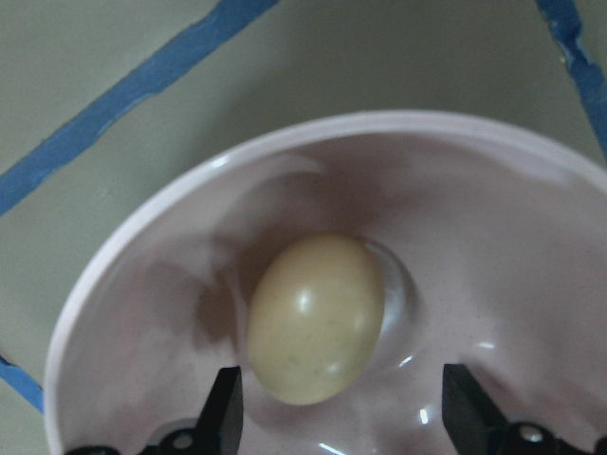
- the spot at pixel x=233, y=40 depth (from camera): 13.8cm
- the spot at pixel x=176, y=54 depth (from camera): 13.8cm
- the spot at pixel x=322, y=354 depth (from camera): 13.2cm
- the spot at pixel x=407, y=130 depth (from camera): 9.9cm
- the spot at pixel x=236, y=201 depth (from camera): 13.3cm
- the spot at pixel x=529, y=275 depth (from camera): 13.9cm
